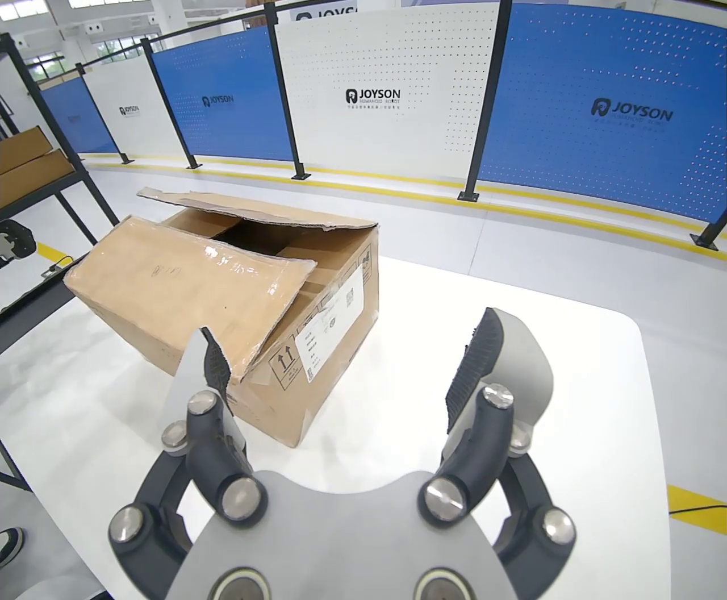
**In three-dimensional space, how far apart are point (430, 171) and point (162, 558) in feet? Number only.**
7.7

**Need to know how much deeper point (414, 126) is than point (162, 558). (in feet) Number only.**
6.1

**Point (566, 151) vs point (522, 536): is the first one nearer the camera? Return a boolean.**
false

**Range to point (443, 267) in feet? Number only.**
4.7

